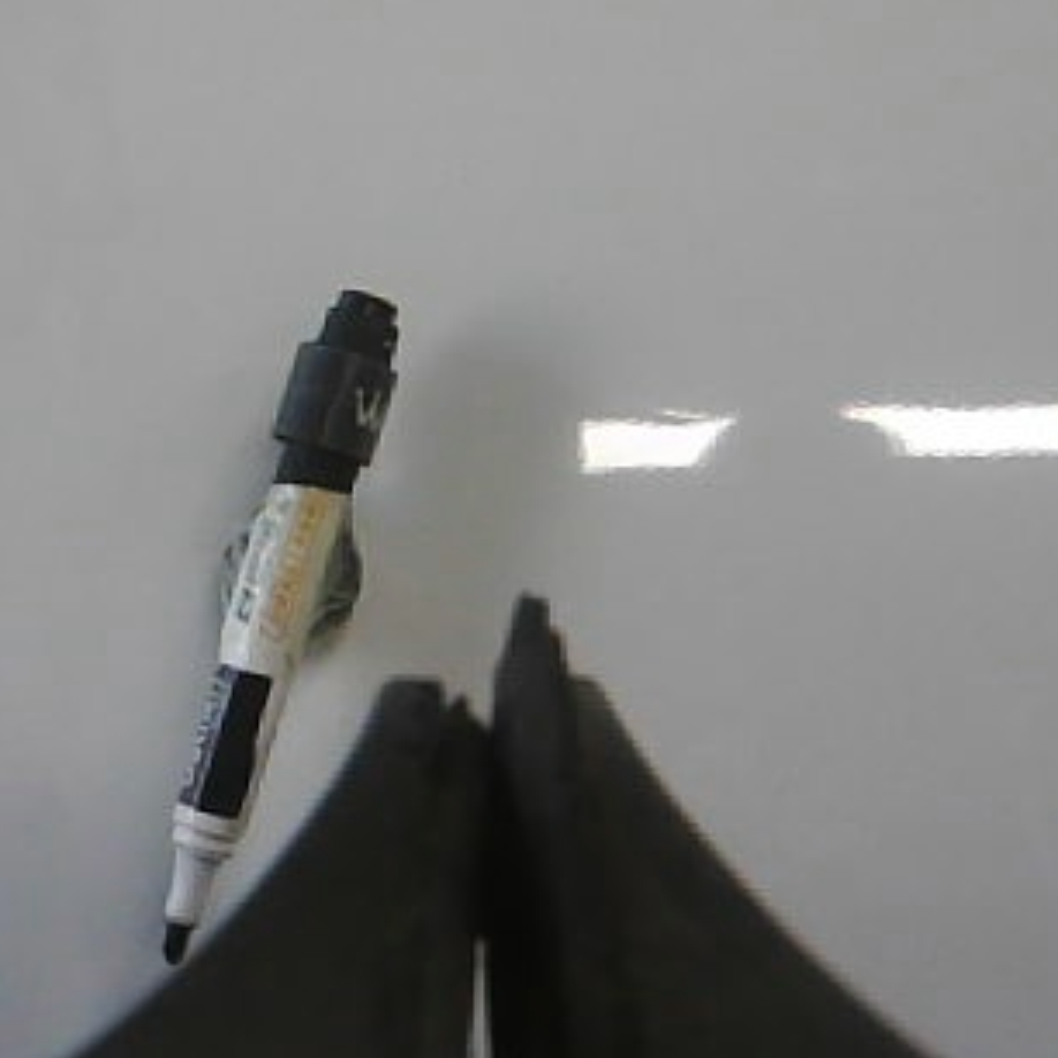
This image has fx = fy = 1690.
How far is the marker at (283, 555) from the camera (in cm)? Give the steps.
Physical size ≈ 13.6 cm
Opposite edges: (166, 910), (370, 296)
Size in the image = sqrt((370 - 166)^2 + (910 - 296)^2) = 647 px
Depth = focal length * physical size / size in the image = 1690 * 13.6 / 647 = 35.5 cm
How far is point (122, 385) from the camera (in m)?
0.371
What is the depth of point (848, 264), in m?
0.376
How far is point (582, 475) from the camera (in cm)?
37.0
